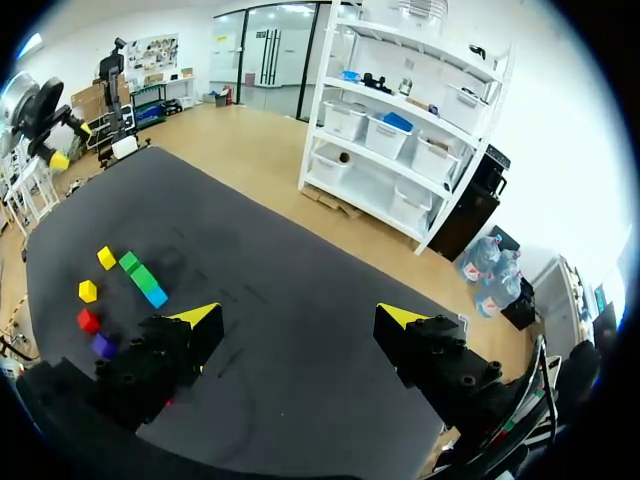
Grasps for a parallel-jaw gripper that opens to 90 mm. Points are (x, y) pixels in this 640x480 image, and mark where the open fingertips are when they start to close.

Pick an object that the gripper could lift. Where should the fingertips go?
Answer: [[139, 297], [161, 277]]

